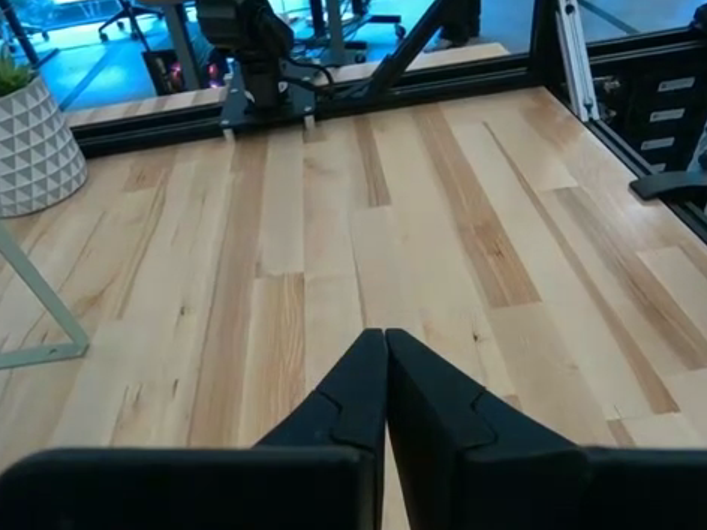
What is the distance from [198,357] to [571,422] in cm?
25.8

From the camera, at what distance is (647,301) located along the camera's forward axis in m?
0.350

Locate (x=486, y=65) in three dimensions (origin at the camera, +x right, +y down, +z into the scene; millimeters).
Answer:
(180, -271, 663)

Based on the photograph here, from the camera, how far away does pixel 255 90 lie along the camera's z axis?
620 millimetres

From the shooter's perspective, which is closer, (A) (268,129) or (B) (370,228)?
(B) (370,228)

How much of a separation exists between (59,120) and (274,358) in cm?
42.7

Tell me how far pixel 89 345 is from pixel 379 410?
1.273 feet

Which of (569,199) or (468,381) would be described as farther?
(569,199)

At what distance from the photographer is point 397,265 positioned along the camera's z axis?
413mm

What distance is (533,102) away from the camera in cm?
61.1

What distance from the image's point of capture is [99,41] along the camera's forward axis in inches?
162.82

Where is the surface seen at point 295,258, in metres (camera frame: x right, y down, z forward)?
(-0.052, -0.006, 0.437)

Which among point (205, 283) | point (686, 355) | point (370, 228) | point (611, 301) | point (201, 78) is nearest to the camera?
point (686, 355)

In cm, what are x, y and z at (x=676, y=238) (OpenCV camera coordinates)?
(26.0, -2.1, 39.4)

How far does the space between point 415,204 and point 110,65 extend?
3.899 metres

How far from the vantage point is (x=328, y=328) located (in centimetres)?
36.9

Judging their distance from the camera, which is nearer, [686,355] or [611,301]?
[686,355]

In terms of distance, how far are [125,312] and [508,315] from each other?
314mm

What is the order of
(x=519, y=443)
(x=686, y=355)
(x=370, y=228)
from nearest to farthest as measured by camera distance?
(x=519, y=443), (x=686, y=355), (x=370, y=228)

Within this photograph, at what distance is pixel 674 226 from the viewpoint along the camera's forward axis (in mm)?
406

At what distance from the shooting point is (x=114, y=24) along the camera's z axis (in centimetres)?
428.4

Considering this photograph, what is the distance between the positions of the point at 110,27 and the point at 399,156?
4.818 m

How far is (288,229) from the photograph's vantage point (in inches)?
18.55
